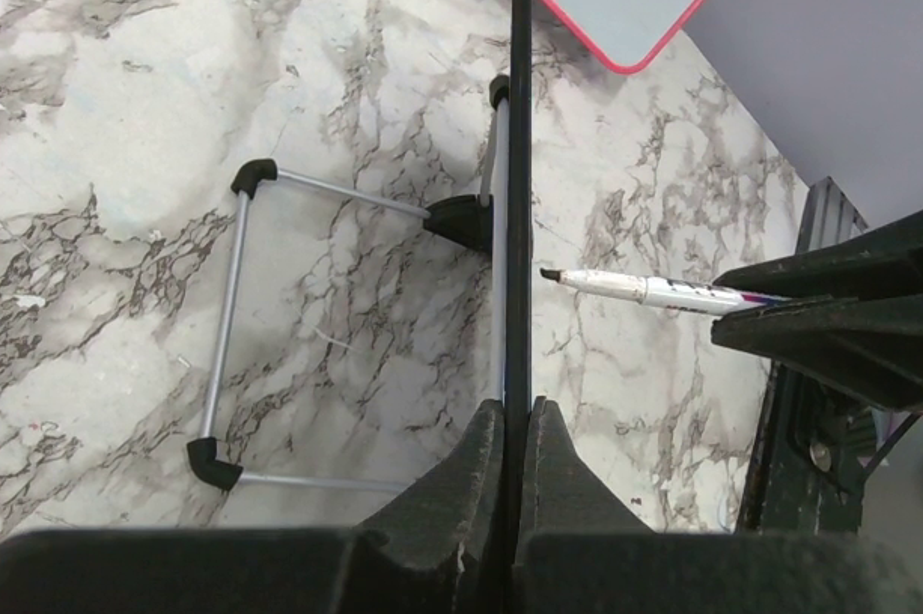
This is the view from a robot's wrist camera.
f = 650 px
Where's the marker @ (667,294) relative to the claw, left or right? Answer in a sentence. -> Horizontally, the marker @ (667,294) is offset from the gripper to the right.
